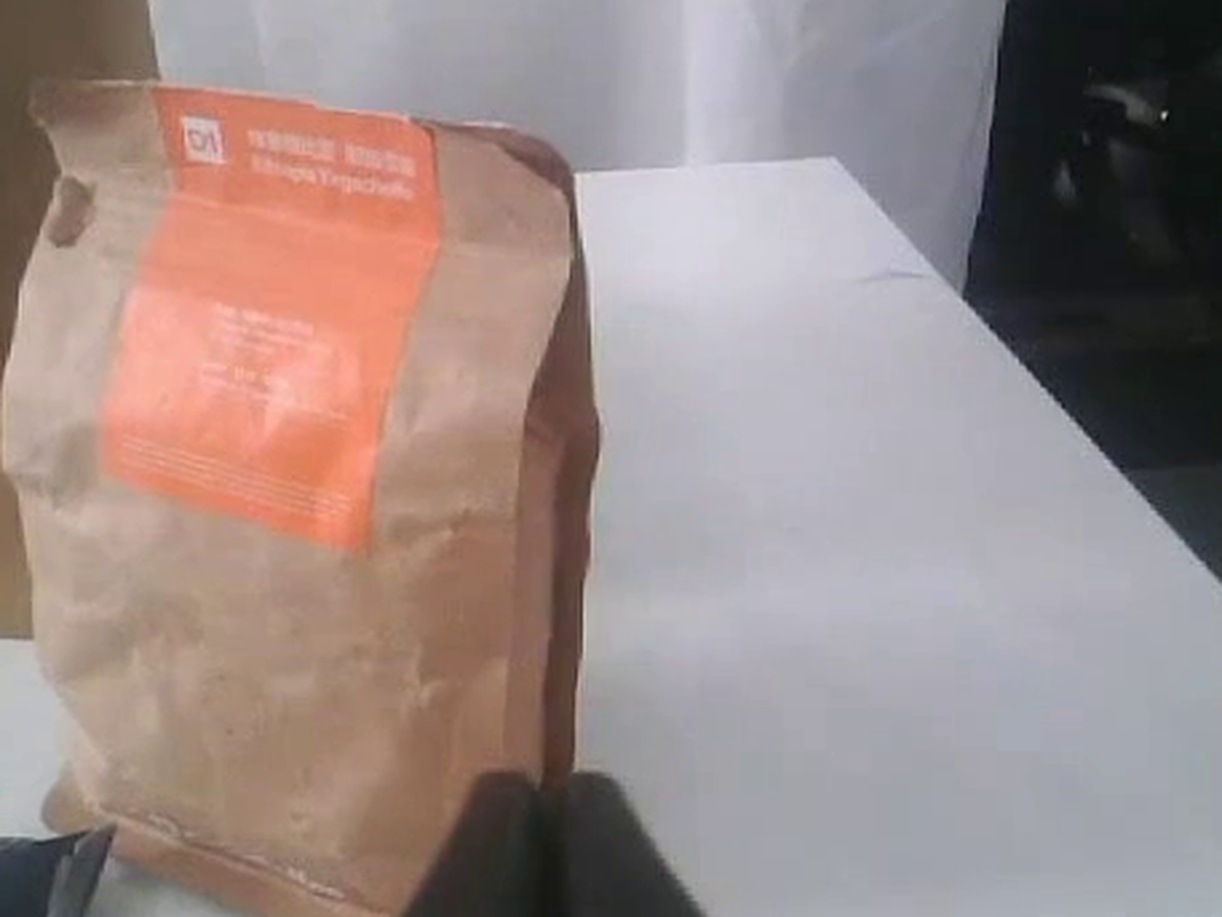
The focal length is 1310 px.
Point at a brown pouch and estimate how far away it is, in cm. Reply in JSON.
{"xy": [303, 421], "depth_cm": 26.6}
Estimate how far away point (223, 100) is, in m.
0.267
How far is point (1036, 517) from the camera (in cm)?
45.1
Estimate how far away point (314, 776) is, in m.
0.302
